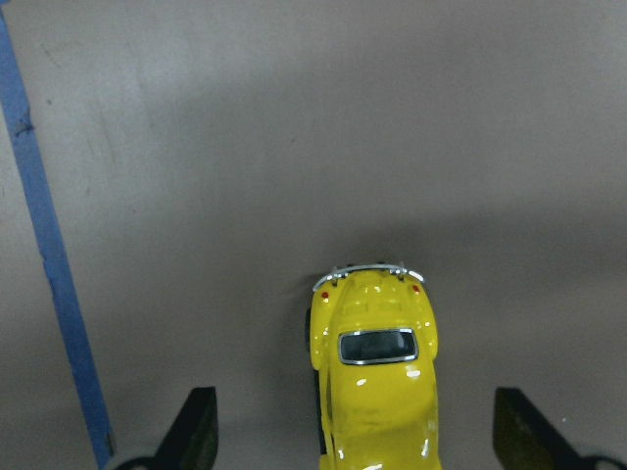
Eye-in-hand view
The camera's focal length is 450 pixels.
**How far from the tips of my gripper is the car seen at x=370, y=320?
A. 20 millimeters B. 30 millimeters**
B. 30 millimeters

